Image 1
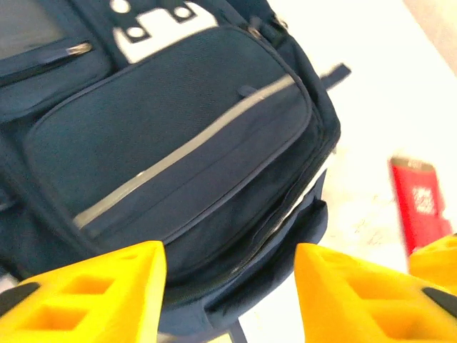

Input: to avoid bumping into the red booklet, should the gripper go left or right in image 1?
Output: left
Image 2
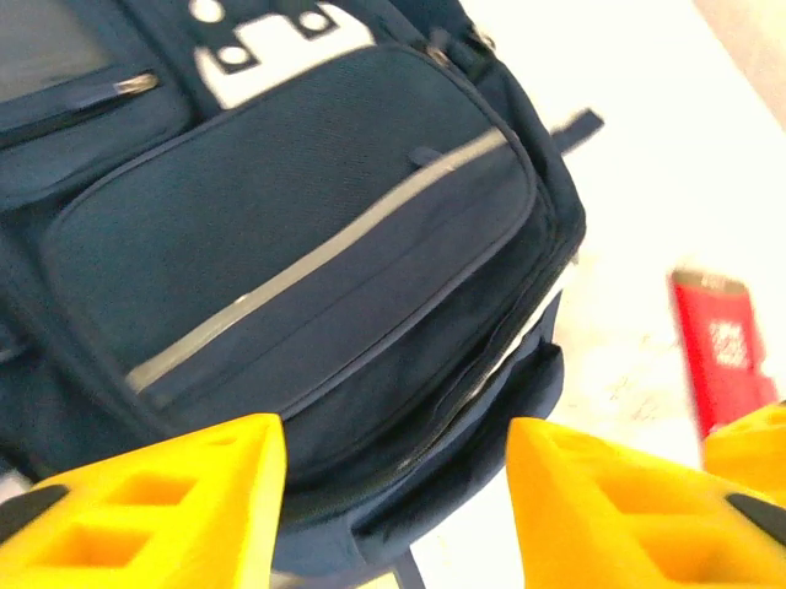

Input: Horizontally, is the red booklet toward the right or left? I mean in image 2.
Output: right
